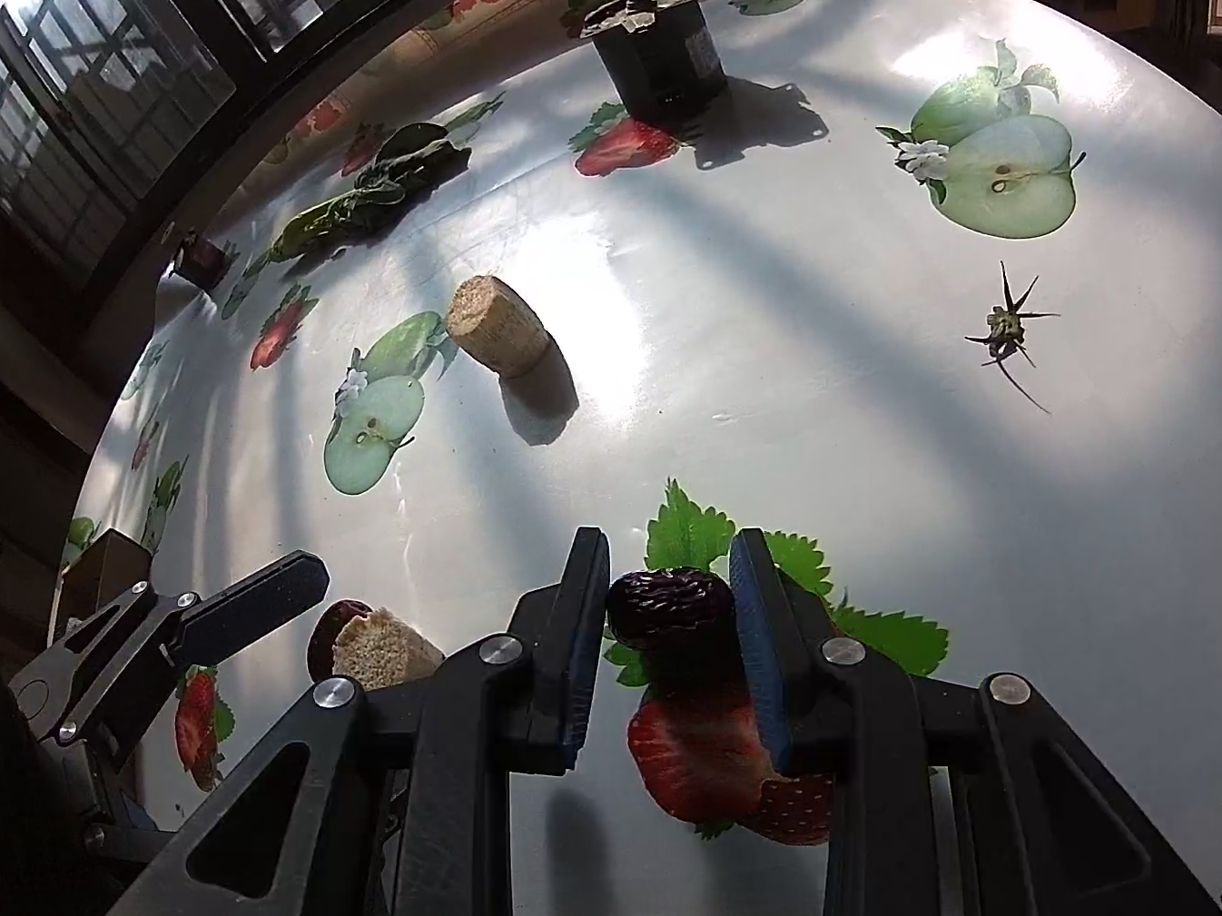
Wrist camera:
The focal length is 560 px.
Ranked by vertical place in the image, with rank 1 nearest the top edge, which of the beige cork-like cylinder located at (487,319) or the beige chunk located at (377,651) has the lower-numbered rank? -> the beige cork-like cylinder
Would a line sliding down from the top of the photo reach the beige chunk before the beige cork-like cylinder located at (487,319)? -> no
Moving the beige chunk which way, left or right, would make it more off-centre in the picture? -> left
